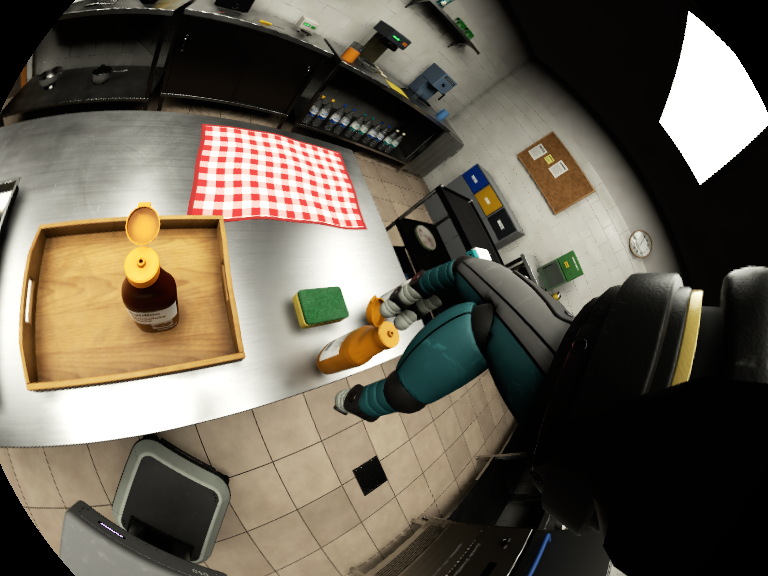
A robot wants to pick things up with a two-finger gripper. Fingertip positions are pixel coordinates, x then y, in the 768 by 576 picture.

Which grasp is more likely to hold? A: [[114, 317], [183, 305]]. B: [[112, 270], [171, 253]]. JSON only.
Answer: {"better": "B", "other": "misses"}

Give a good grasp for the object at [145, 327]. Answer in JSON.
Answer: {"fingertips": [[116, 268], [169, 250]]}

